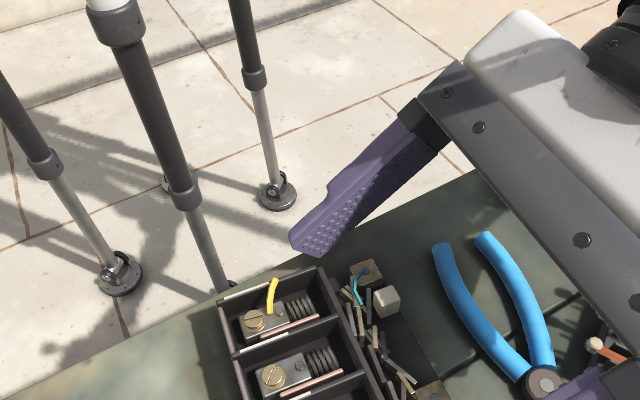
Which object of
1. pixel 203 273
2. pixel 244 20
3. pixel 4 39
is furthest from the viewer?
pixel 4 39

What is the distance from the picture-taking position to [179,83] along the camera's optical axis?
1655mm

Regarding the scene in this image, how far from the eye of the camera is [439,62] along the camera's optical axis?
1659 mm

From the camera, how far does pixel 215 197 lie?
1.311m

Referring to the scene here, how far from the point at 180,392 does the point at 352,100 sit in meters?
1.401

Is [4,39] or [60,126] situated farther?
[4,39]

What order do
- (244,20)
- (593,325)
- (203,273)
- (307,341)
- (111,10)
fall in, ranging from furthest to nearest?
(203,273), (244,20), (111,10), (593,325), (307,341)

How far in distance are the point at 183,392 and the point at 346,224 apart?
10.4 centimetres

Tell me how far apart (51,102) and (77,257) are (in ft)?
2.262

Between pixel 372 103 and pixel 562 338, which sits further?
pixel 372 103

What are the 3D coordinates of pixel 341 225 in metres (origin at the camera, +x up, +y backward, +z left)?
(-0.012, -0.222, -0.010)

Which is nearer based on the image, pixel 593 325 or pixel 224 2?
pixel 593 325

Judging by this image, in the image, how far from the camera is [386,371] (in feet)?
0.650

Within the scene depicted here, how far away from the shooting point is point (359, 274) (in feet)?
0.713

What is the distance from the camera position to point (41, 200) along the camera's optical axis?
4.382 ft

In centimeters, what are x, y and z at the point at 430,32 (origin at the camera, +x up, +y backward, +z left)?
(61.0, -178.2, -40.2)

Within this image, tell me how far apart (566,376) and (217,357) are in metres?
0.155

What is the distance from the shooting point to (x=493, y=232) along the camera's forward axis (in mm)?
264

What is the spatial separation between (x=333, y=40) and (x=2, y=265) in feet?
4.111

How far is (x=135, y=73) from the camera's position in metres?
0.607

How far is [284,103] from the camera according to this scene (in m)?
1.557

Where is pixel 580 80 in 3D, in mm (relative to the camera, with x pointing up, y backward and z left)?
(36, -147, -79)

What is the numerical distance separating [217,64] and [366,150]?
161.9cm
